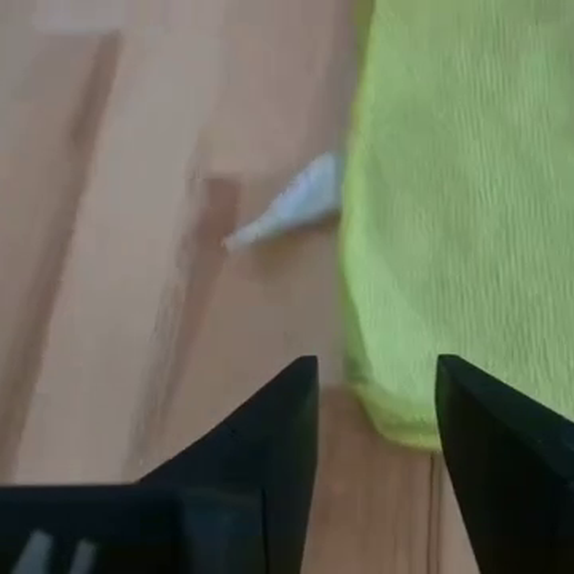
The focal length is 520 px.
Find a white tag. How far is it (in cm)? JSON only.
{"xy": [295, 198], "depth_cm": 16.5}
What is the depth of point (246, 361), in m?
0.155
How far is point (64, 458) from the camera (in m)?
0.158
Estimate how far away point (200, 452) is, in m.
0.065
